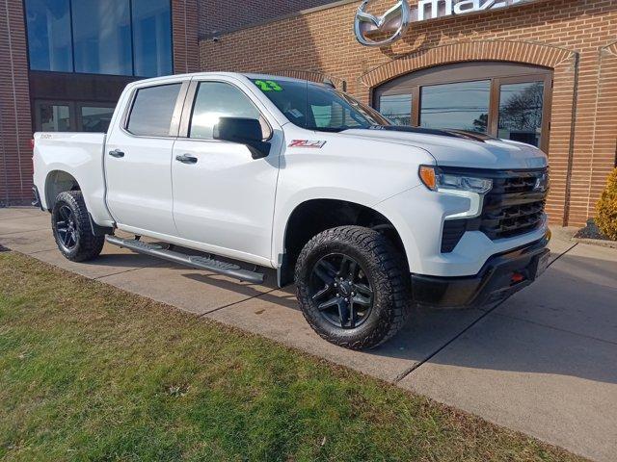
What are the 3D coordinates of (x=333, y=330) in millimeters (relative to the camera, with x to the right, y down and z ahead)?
(176, 713, 3707)

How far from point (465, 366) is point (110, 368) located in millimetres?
2357

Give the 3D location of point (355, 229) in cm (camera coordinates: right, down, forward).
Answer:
(32, -1, 355)

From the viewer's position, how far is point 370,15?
10547mm

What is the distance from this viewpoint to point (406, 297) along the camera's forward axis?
3408mm

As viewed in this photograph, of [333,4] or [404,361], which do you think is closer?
[404,361]

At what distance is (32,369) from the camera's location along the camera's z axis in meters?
3.37

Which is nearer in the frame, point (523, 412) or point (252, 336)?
point (523, 412)

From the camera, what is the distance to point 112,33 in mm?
14188

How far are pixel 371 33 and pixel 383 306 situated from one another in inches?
342

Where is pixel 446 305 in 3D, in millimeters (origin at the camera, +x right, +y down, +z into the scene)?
(865, 467, 3246)

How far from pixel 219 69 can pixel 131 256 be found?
936cm

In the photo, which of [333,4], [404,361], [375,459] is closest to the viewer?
[375,459]

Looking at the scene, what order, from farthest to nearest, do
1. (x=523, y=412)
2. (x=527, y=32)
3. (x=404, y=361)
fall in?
1. (x=527, y=32)
2. (x=404, y=361)
3. (x=523, y=412)

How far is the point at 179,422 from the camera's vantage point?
109 inches

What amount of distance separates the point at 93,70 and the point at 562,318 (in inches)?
529

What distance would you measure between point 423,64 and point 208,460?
9196 mm

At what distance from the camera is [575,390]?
3.20m

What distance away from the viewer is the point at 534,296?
5.00 m

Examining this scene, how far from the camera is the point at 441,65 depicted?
10016mm

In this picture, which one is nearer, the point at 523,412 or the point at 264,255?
the point at 523,412

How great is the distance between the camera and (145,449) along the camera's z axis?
8.38ft

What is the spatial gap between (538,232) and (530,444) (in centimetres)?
172
